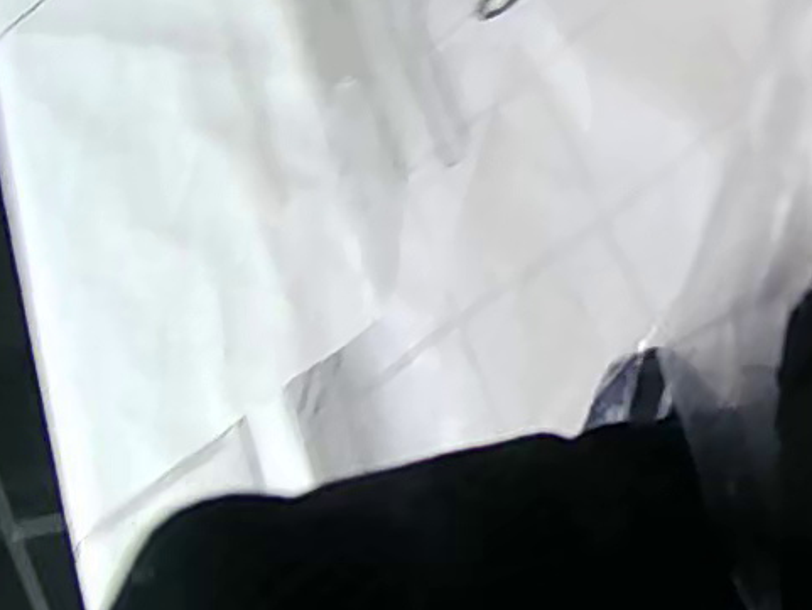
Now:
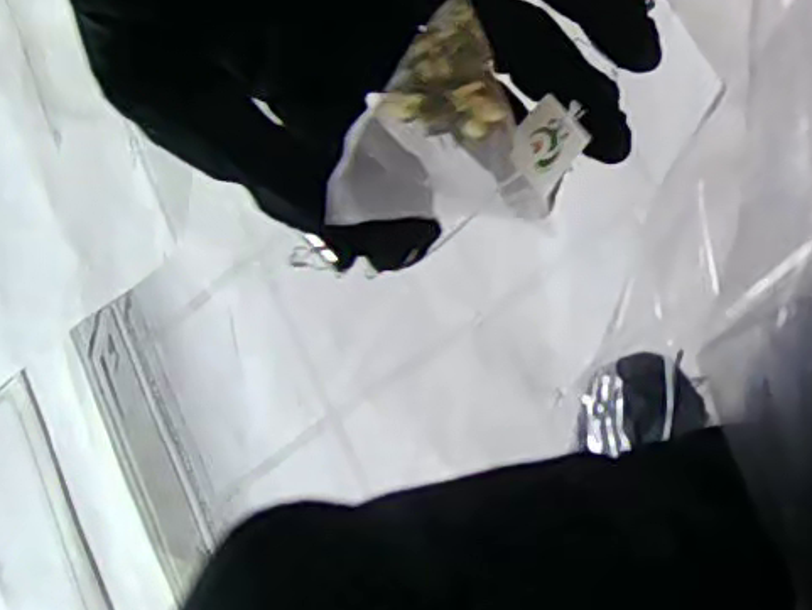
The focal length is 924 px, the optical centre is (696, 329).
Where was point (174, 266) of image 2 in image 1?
[381, 328]
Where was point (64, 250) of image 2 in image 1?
[284, 309]
